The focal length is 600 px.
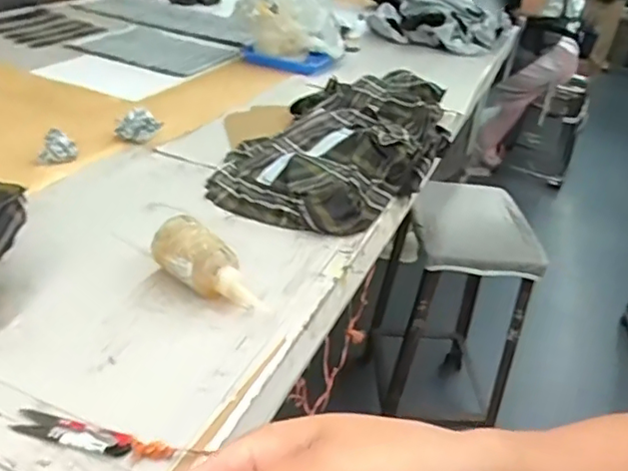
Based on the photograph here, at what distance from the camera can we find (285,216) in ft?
2.62

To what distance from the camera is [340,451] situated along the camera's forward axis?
0.19m

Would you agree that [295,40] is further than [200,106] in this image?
Yes

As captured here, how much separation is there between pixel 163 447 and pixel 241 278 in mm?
209

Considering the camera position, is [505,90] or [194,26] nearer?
[194,26]

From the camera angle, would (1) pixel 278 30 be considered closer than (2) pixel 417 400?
Yes

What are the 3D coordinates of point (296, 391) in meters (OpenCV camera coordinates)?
(-0.028, 0.239, 0.918)

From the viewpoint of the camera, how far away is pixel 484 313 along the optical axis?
3.954 ft

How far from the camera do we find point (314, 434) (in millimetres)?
200

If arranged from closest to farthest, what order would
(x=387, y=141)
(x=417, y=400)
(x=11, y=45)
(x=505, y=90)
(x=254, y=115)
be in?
(x=387, y=141) < (x=254, y=115) < (x=11, y=45) < (x=417, y=400) < (x=505, y=90)

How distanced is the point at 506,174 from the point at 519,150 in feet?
0.36

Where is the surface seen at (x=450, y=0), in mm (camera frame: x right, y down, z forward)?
(362, -622, 1585)

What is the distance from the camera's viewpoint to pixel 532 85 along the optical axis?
87.09 inches

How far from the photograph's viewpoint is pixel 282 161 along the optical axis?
0.87 metres

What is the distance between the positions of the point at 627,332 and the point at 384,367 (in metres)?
0.70

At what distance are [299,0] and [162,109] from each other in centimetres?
40.0

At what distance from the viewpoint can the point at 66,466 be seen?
46.4cm

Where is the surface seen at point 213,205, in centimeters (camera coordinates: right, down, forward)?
(-14.0, -4.2, 83.2)

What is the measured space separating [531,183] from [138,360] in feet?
6.89

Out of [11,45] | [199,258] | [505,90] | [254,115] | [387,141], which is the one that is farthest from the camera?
[505,90]

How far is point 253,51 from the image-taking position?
4.608 feet

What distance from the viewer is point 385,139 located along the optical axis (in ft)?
3.00

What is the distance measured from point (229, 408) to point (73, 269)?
0.27 meters
